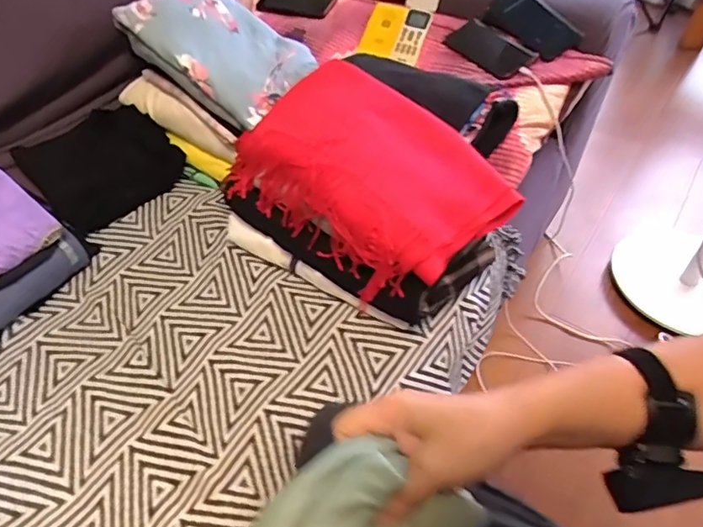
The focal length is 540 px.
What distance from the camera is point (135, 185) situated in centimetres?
88.8

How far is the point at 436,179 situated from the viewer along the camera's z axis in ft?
2.16

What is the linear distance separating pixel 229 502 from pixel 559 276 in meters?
1.04

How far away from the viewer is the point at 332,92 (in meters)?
0.75

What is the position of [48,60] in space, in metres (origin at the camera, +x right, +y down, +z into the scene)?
(-0.474, -0.317, 0.826)

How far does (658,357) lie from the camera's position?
1.303ft

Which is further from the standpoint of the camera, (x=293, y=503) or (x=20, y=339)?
(x=20, y=339)

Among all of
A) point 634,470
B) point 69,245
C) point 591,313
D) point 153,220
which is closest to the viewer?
point 634,470

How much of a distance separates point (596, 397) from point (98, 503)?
0.52 meters

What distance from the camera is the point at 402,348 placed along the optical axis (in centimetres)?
72.6

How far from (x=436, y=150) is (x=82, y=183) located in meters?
0.58

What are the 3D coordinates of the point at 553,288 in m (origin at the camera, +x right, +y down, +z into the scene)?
(0.496, 0.062, 1.324)

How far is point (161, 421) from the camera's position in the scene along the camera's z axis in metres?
0.65

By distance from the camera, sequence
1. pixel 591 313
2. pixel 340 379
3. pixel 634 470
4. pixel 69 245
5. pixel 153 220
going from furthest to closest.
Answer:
pixel 591 313
pixel 153 220
pixel 69 245
pixel 340 379
pixel 634 470

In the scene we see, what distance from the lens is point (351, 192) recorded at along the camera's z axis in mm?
638

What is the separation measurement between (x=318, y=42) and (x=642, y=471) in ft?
2.77

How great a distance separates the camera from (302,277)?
77.1 cm

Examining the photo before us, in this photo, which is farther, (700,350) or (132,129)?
(132,129)

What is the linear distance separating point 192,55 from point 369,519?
2.213 feet

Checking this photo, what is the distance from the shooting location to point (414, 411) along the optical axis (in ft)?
1.23

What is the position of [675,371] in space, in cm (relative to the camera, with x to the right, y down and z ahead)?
(23.3, 7.8, 39.0)

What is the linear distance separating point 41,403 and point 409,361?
0.47m

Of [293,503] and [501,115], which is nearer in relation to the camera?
[293,503]
